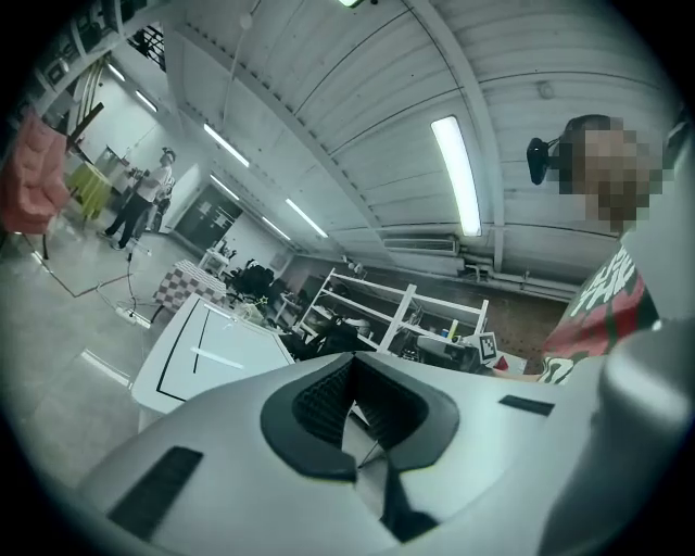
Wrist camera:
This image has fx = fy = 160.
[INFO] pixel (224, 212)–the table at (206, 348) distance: 6.32 m
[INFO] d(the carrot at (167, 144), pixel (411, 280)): no carrot visible
